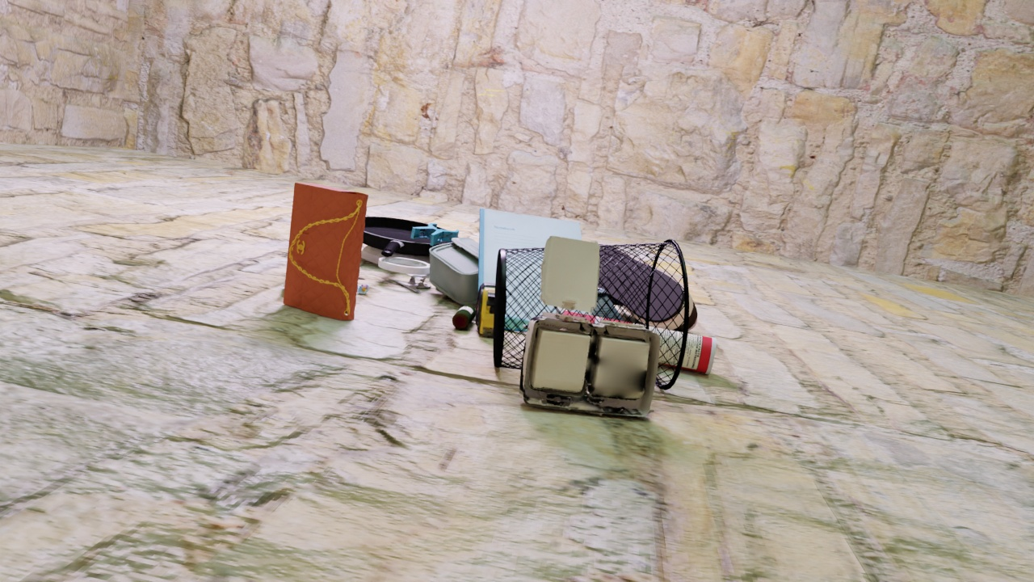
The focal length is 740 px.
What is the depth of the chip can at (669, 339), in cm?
103.7
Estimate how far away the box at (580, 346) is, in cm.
79.7
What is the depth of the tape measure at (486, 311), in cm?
106.4
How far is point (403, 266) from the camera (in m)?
1.300
